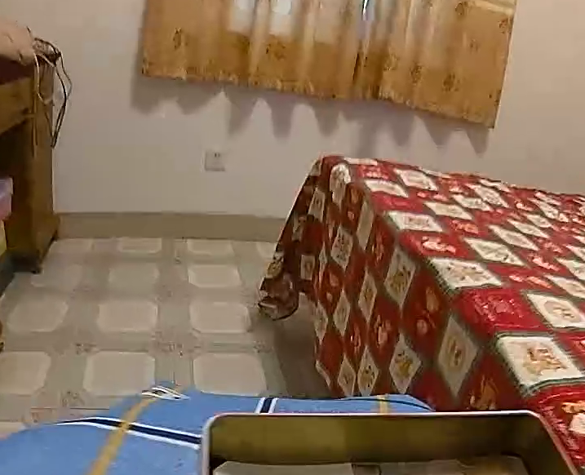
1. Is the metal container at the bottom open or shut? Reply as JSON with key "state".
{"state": "open"}
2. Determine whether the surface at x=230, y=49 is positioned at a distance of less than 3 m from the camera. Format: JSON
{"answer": true}
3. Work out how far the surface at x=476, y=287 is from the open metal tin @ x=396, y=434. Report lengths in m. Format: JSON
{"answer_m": 0.39}
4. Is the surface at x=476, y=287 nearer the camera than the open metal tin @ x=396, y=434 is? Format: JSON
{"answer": false}
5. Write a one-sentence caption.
A room with a tiled floor, golden curtains and a red-and-white checked cover on the right.
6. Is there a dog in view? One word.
No
